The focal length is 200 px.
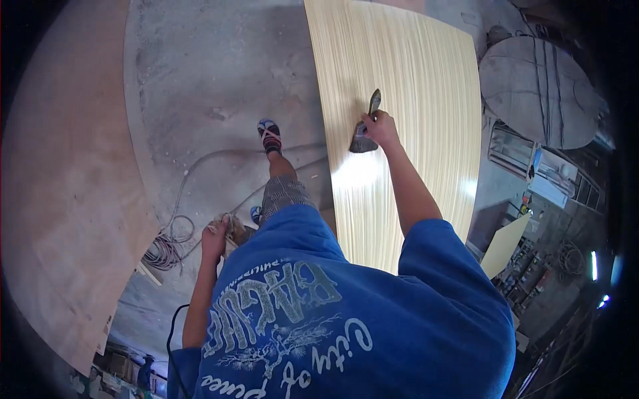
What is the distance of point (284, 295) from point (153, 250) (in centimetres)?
168.7

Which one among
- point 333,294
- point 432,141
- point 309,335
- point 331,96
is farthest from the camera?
point 432,141

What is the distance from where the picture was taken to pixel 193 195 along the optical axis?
1212 millimetres

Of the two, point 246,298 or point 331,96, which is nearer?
point 246,298

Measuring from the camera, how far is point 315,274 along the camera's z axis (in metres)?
0.282

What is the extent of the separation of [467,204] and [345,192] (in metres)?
0.759

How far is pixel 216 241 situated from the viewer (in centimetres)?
47.6

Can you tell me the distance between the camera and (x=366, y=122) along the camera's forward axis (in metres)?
0.489

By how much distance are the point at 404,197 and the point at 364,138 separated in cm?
26.2

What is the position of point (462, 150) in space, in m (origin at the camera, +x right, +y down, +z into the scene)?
(0.693, -0.235, 0.723)

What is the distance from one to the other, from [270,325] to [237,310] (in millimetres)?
64

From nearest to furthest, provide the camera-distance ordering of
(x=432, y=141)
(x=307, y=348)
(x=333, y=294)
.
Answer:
(x=307, y=348) → (x=333, y=294) → (x=432, y=141)

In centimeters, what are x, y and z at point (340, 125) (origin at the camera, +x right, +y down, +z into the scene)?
(8.8, -22.9, 57.4)

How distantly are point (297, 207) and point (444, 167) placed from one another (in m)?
0.651

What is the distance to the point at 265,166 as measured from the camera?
1207 millimetres

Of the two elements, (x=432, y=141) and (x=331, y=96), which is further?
(x=432, y=141)

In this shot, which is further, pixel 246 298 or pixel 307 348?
pixel 246 298

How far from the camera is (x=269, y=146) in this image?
1.125 meters

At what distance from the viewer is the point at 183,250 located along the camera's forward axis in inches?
53.57

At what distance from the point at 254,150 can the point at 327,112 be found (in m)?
0.721

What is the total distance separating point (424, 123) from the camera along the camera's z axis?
625 mm

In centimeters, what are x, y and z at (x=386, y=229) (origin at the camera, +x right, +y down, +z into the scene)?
(29.6, 10.5, 76.1)

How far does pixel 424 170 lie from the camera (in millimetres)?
700
